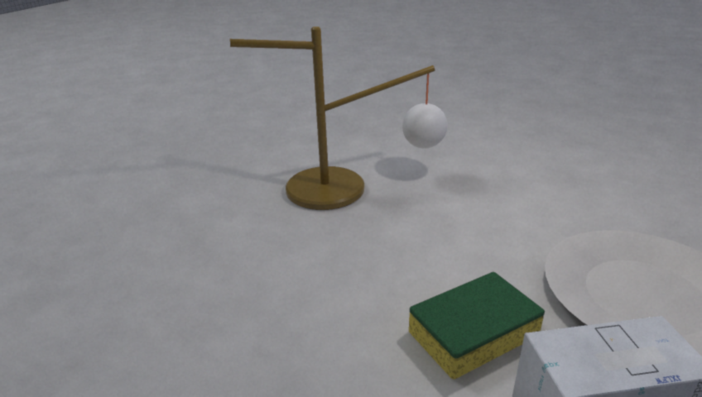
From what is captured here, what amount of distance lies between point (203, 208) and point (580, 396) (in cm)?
54.5

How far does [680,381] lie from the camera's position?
1.156 ft

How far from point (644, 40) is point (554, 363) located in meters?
1.508

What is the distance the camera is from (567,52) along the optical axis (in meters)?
1.427

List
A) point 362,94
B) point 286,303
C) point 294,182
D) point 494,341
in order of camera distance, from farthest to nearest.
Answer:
point 294,182 > point 362,94 > point 286,303 > point 494,341

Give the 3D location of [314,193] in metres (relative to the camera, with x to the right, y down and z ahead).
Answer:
(-0.053, -0.008, 0.728)

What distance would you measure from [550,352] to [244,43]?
489mm

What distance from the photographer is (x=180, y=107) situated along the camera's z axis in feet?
3.623

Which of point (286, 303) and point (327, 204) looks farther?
point (327, 204)

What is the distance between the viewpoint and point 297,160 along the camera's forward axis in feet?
2.806

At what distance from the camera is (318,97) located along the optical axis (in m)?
0.681

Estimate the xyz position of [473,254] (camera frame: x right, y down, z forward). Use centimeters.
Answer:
(14.9, 6.8, 61.3)

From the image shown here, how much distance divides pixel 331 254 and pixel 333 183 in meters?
0.161

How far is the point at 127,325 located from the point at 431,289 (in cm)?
32.7

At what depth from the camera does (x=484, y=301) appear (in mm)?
491

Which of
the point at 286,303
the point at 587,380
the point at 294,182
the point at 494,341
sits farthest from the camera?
the point at 294,182

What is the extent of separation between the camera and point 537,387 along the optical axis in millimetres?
383

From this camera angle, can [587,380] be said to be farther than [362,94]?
No

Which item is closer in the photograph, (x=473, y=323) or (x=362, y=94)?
(x=473, y=323)

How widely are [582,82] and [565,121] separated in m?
0.279

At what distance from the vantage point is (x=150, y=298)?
21.99 inches

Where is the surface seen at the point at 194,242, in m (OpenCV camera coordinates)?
(-0.203, 0.057, 0.650)

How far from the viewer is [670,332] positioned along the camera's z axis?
1.290 ft
